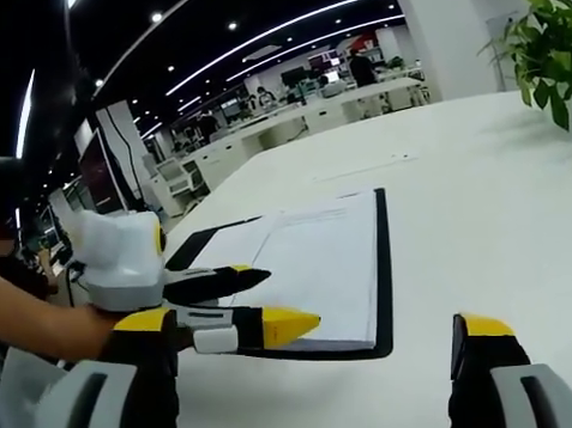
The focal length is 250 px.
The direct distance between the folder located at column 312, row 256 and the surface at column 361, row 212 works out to 0.111 meters.
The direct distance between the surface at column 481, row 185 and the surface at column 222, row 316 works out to 0.394 meters.
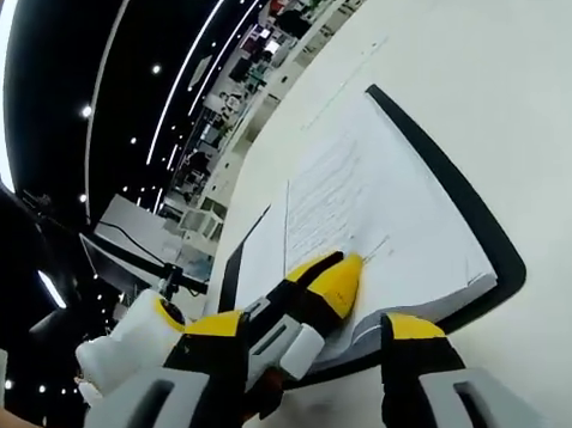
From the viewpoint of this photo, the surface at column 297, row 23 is 3.420 meters away.
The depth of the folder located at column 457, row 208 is 0.123 meters.
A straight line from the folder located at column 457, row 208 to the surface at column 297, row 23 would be 4.630 meters long.
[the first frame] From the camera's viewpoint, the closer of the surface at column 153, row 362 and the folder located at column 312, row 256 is the surface at column 153, row 362.
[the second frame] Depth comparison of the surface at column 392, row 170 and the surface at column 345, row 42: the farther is the surface at column 345, row 42.
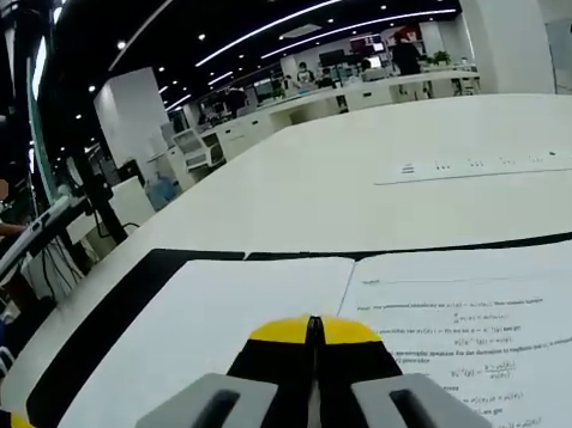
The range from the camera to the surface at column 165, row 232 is 0.372 meters.
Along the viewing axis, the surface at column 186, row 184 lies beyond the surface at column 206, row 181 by 2.705 meters.
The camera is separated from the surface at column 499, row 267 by 0.102 meters.
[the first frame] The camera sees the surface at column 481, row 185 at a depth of 0.307 meters.
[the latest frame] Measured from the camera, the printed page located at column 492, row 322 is 0.080 meters away.
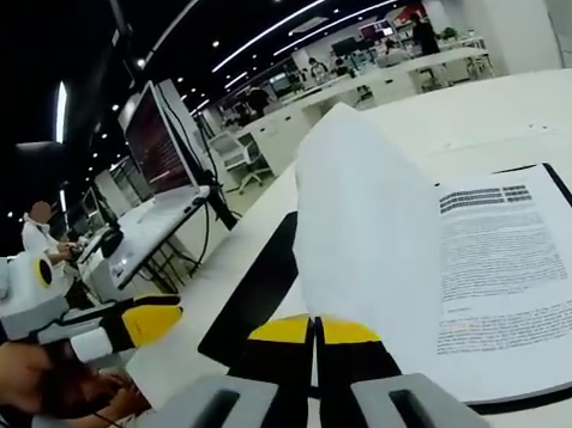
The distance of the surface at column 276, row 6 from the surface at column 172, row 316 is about 5.392 meters.
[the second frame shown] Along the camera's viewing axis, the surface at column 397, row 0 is 0.387 meters out.
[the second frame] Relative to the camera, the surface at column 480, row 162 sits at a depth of 0.124 meters.
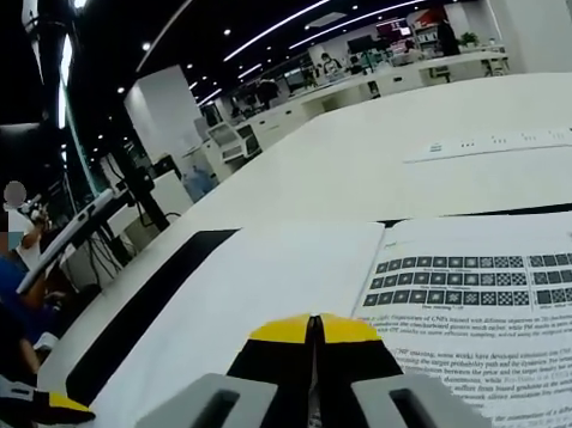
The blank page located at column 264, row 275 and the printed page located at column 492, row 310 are 0.161 meters apart.
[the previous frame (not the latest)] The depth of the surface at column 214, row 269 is 0.480 meters.
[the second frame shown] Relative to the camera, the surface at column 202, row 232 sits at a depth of 3.447 meters.
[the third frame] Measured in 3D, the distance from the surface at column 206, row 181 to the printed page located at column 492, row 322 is 0.593 meters.
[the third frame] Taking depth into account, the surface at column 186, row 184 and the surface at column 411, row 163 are 3.389 meters apart.
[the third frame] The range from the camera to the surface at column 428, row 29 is 4.302 meters.
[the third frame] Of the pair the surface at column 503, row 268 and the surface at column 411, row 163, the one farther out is the surface at column 411, row 163.
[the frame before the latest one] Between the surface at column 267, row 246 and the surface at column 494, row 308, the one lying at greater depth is the surface at column 267, row 246.
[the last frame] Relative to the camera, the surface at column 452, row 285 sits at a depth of 0.104 meters.
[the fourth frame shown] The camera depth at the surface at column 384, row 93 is 1.987 meters.
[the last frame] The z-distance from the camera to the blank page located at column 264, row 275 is 0.198 meters.
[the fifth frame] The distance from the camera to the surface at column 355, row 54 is 4.640 meters.
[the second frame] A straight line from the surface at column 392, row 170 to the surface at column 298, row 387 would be 0.203 meters long.
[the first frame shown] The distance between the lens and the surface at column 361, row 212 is 0.381 meters.
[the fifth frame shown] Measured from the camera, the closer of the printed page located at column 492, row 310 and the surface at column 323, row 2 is the printed page located at column 492, row 310.
